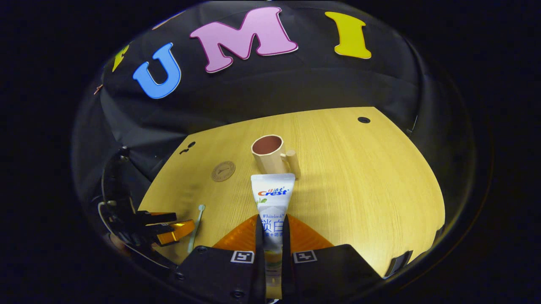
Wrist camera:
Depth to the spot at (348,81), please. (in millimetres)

408 millimetres

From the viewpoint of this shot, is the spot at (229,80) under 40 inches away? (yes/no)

Yes

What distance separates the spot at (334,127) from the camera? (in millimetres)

438 millimetres

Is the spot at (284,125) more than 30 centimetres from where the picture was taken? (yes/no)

Yes

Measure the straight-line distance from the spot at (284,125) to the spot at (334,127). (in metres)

0.199 metres

